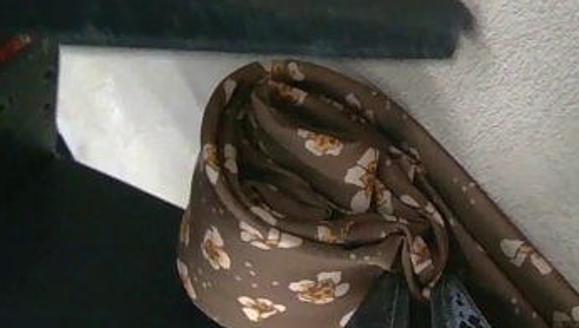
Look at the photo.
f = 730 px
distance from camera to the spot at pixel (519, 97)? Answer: 12 centimeters.
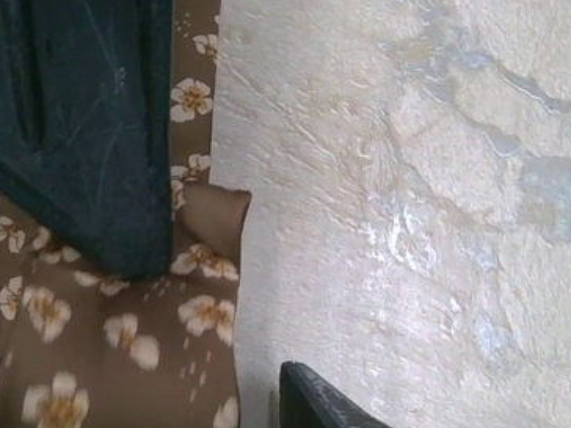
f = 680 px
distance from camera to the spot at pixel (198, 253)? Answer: 13 centimeters.
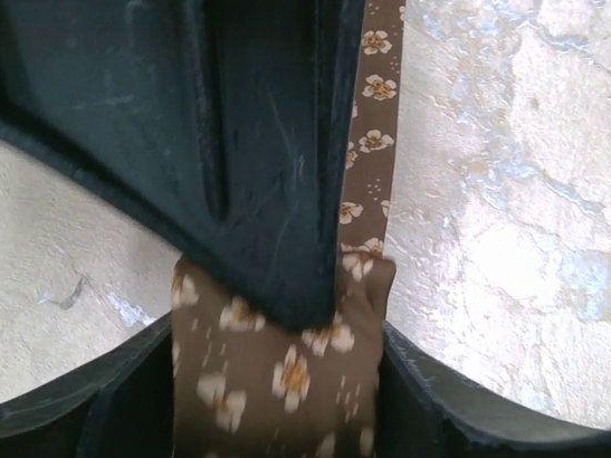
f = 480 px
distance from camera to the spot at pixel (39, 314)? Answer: 15 centimeters.
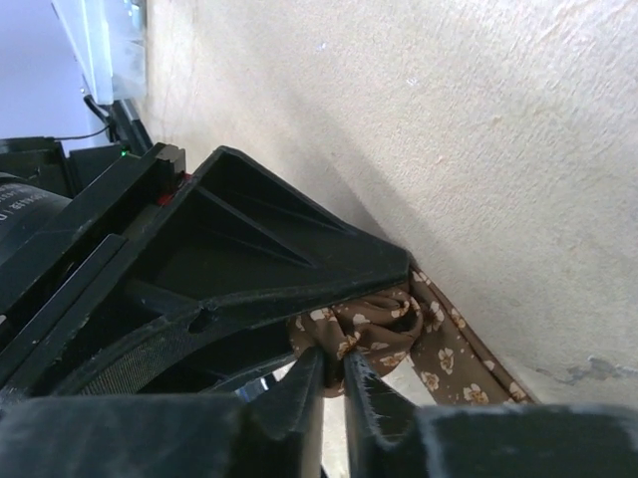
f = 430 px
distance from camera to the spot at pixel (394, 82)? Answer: 15 centimeters.
